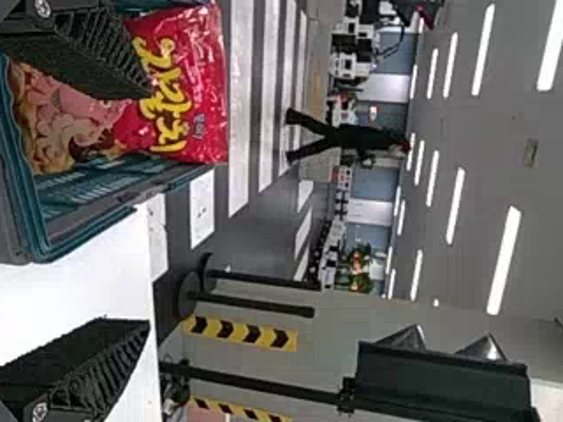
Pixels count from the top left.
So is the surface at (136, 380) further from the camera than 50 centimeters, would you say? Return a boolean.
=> True
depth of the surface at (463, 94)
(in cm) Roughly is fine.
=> 650 centimeters
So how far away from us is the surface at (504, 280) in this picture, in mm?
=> 3878 millimeters
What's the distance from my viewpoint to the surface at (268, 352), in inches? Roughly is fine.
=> 102 inches
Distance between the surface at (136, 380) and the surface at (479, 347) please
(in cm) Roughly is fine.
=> 166 centimeters
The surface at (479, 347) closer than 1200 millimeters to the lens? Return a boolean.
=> False
